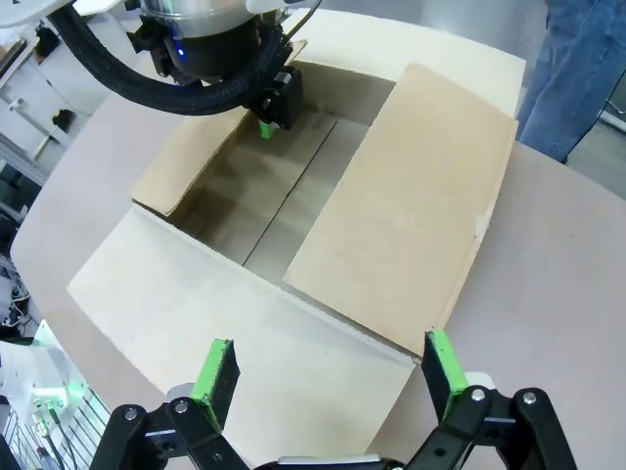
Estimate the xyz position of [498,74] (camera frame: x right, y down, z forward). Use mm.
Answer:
(204, -186, 323)

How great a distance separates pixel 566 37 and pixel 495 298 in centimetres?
68.3

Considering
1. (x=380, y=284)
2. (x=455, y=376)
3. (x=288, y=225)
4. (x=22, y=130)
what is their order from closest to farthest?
(x=455, y=376)
(x=380, y=284)
(x=288, y=225)
(x=22, y=130)

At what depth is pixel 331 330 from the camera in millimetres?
264

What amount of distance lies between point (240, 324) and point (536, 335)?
29.5cm

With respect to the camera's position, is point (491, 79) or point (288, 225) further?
point (288, 225)

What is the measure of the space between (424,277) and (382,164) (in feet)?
0.302

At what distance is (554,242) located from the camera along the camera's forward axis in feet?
1.099

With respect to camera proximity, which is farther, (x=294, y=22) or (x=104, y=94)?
(x=104, y=94)

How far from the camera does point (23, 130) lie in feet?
6.874

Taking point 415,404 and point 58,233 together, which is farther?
point 58,233

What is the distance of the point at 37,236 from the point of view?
0.556 meters

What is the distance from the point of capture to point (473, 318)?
1.093 ft

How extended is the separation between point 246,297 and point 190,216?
21.7 centimetres

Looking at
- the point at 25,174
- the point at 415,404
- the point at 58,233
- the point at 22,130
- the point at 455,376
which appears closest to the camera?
the point at 455,376

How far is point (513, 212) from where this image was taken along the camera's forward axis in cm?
35.8

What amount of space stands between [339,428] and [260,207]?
0.941 ft

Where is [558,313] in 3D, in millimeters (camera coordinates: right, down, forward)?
(261, 75, 309)

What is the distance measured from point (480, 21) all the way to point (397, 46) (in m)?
1.662

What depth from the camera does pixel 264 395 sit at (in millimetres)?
250

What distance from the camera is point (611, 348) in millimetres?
276

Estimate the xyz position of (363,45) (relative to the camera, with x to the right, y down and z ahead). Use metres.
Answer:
(0.061, -0.240, 0.380)

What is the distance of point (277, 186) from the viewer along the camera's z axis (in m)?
0.442
